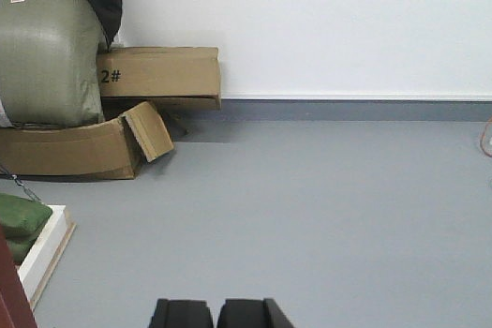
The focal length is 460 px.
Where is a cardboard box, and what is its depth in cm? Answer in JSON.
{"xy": [174, 77], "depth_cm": 192.6}
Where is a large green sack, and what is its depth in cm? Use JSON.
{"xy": [45, 41], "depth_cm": 165.0}
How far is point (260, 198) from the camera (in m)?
1.778
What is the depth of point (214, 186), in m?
1.859
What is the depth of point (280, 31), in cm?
207.3
